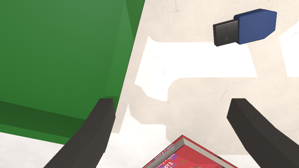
[request] How far away from the fingertips is the plug at (245, 27)? A rough figure will do.
[reply] 6 cm.
[request] How far away from the fingertips is the tray at (62, 62)? A rough figure will do.
[reply] 7 cm.
